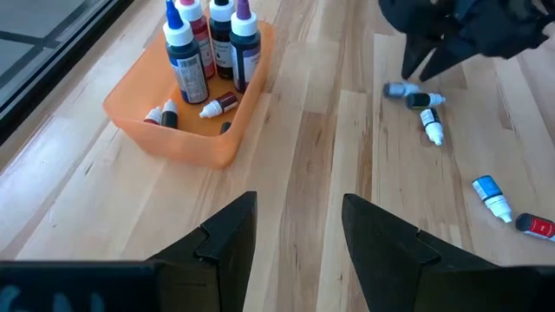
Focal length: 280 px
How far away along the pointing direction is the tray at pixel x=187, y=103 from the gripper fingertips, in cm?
26cm
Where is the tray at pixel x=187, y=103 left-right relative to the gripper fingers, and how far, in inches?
5in left
